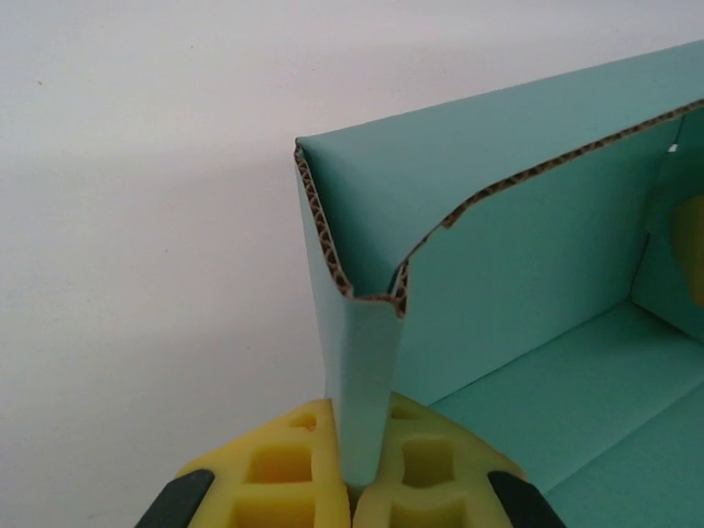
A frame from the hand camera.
Query: Give the depth of the paper box located at (528,275) relative to the camera. (Unit: centimetres) Tell me briefly.
Result: Depth: 14.1 centimeters.
Query: Am I right that pixel (440,31) is closer to the camera than pixel (259,311), or not? True or false?
Result: false
Query: Let me know the depth of pixel (130,299). (Unit: centimetres) Tell me briefly.
Result: Approximately 15.9 centimeters.
Query: Estimate the true distance between the paper box located at (528,275) and pixel (105,161). (Unit: centimetres) Tell me briefly.
Result: They're about 18.1 centimeters apart.
Query: Where along the depth axis is pixel (238,351), counting from the camera, in centimetres? Tell me briefly.
Result: The depth is 15.3 centimeters.
Query: Depth reading at pixel (668,409), in centimetres? Tell me briefly.
Result: The depth is 14.5 centimeters.
Query: Work out how far pixel (105,161) is from the camera's viewpoint. (Unit: centimetres) Tell me briefly.
Result: 19.0 centimeters.
